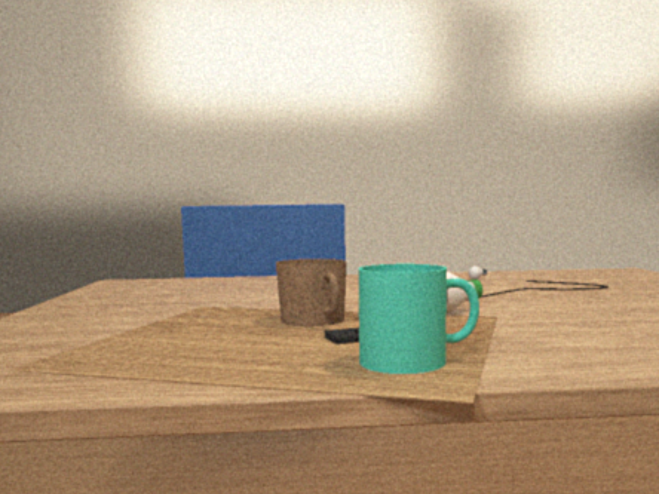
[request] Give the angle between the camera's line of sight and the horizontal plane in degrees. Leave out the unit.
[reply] 4
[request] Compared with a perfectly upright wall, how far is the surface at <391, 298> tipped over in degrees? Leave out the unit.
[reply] 0
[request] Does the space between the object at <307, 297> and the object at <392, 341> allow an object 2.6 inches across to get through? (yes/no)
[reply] yes
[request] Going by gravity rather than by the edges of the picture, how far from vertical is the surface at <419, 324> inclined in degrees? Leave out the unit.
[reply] 0
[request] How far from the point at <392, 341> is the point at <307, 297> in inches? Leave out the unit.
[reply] 10.0
